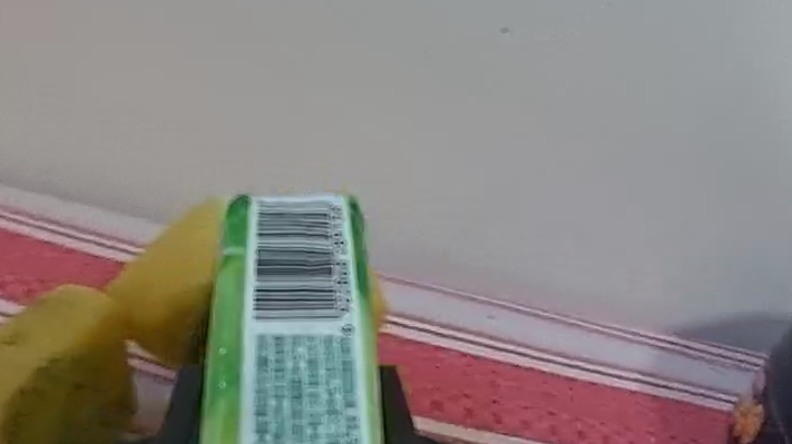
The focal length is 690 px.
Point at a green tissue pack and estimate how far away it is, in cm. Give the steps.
Location: (296, 336)
Opposite edges: (200, 426), (382, 421)
Span in the image = √((382 - 200)² + (426 - 421)²) = 182 px
True span ≈ 2.7 cm
Distance from the camera = focal length · true span / span in the image = 690 · 2.7 / 182 = 10.2 cm
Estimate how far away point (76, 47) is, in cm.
33.3
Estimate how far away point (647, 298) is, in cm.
35.9
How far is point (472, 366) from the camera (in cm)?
30.3
